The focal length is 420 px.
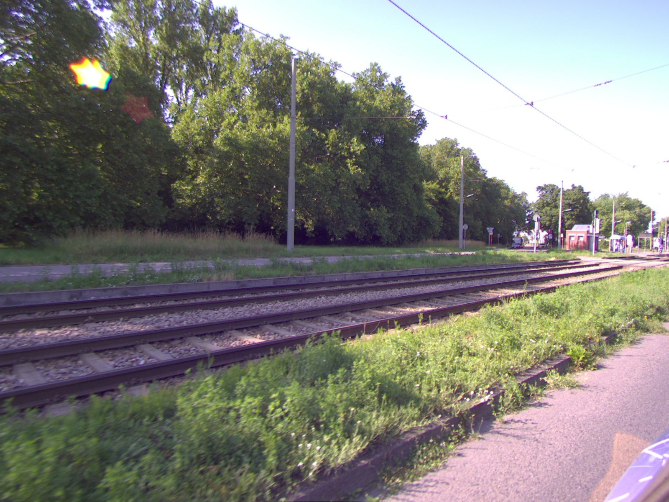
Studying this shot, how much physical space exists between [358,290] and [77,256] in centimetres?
968

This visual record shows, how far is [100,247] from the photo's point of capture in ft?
47.2

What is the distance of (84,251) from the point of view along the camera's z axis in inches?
549

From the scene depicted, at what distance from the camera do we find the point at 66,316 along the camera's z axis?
5985 millimetres

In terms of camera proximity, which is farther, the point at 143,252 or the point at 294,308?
the point at 143,252

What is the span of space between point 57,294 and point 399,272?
36.9 feet

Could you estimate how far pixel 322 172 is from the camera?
37534 millimetres

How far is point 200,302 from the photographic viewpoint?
754 centimetres

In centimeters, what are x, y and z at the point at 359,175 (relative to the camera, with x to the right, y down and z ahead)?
(245, -699, 4018)

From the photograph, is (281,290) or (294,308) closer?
(294,308)

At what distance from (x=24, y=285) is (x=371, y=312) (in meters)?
6.83

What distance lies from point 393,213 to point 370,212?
128 inches

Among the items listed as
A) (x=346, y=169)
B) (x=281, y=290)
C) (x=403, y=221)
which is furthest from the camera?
(x=403, y=221)

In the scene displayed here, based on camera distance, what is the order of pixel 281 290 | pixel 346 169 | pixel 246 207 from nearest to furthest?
pixel 281 290 < pixel 246 207 < pixel 346 169

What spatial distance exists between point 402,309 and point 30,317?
264 inches

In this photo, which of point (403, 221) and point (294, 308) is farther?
point (403, 221)

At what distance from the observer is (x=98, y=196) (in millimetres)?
25245

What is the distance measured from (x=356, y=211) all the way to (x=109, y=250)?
96.7ft

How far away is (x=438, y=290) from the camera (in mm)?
11826

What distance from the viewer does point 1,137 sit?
18635 mm

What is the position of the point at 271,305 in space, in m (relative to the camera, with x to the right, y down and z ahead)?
(-1.28, 1.06, 8.46)

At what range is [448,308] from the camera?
7993 millimetres

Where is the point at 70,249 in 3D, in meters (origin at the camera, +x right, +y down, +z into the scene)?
(-9.87, -0.06, 15.27)
